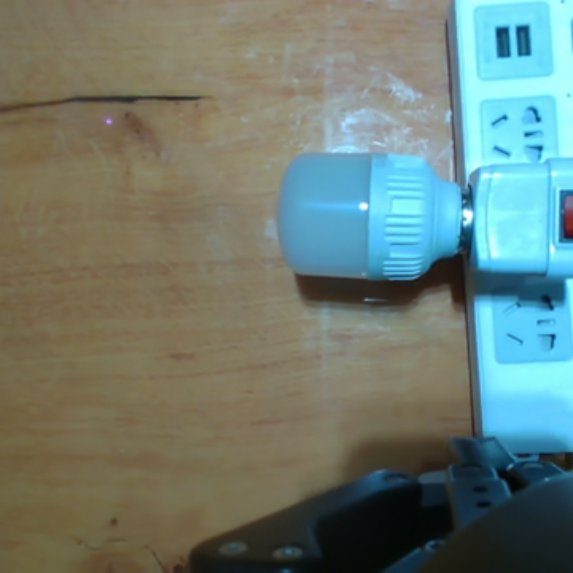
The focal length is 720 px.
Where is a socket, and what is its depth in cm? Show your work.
Position in the image: (518, 118)
Edge pixels: (483, 131), (556, 128)
Size in pixels = √((556 - 483)² + (131 - 128)²) = 73 px
Real size ≈ 3.2 cm
Depth = focal length · real size / size in pixels = 720 · 3.2 / 73 = 31.6 cm
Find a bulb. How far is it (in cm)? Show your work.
Position in the image: (368, 207)
Edge pixels: (279, 217), (462, 217)
Size in pixels = 462 - 279 = 183 px
Real size ≈ 6.9 cm
Depth = focal length · real size / size in pixels = 720 · 6.9 / 183 = 27.1 cm
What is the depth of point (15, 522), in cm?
35.1
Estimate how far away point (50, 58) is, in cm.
35.6
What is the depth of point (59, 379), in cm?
35.2
